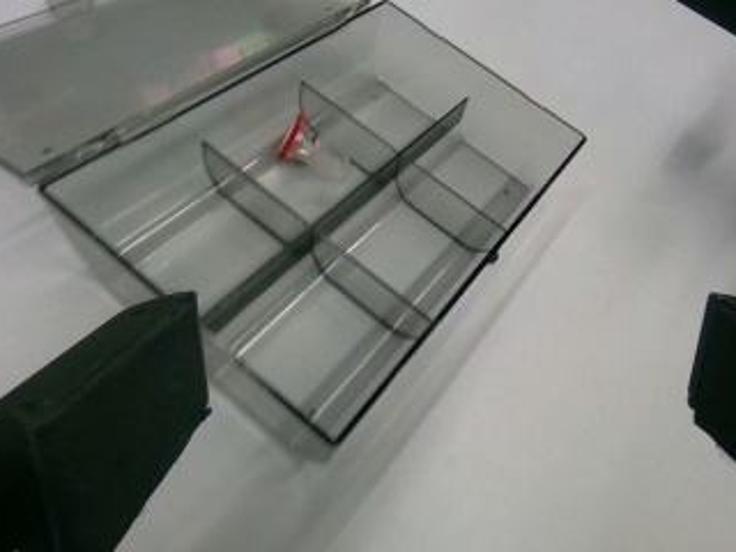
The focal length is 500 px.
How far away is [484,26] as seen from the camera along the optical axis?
33.2 centimetres

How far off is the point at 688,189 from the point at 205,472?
0.987 ft

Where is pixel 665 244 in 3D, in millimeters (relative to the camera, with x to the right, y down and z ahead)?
(165, -17, 264)

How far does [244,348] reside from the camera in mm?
194

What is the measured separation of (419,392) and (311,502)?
0.057m

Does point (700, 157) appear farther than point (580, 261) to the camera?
Yes

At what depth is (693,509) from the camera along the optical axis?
7.62 inches

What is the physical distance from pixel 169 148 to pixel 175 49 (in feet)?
0.323

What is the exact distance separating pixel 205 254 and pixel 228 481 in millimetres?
90

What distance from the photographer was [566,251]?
24.8 centimetres

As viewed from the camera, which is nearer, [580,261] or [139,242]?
[139,242]

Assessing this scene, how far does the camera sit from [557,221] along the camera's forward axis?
0.844ft

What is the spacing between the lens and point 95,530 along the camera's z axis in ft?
0.208

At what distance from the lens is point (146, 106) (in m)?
0.242

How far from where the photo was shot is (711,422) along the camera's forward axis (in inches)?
3.10

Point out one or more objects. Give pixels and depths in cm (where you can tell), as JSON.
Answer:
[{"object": "clear compartment box", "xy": [318, 247]}, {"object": "white desk", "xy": [626, 231], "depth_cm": 26.4}]

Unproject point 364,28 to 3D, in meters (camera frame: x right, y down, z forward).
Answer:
(-0.001, -0.123, 0.248)

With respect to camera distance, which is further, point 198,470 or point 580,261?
point 580,261
